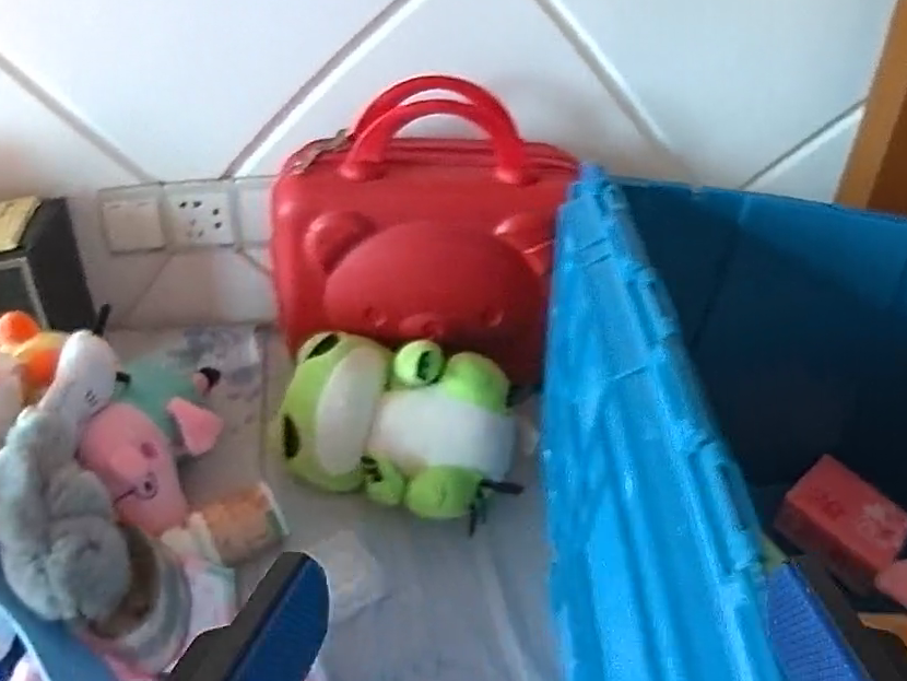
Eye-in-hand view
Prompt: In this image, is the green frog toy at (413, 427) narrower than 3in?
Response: No.

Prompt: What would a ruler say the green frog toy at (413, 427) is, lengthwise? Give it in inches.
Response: Estimated 8.0in.

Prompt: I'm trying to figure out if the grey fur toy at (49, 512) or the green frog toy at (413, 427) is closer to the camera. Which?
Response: the grey fur toy

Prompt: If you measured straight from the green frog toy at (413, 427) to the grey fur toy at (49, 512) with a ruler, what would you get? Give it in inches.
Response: Around 11.7in, point to point.

